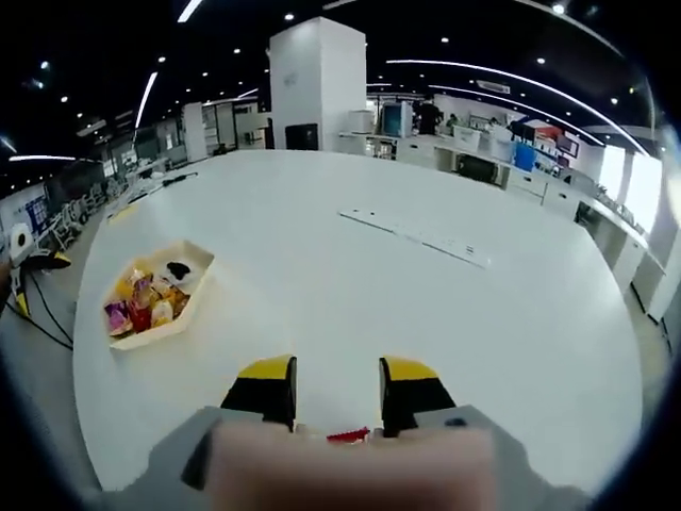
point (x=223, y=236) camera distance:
15.0 in.
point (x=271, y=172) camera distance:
30.2 in.
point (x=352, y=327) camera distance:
8.7 in.
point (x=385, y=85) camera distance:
197.4 in.
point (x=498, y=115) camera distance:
161.6 in.
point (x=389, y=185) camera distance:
23.6 in.
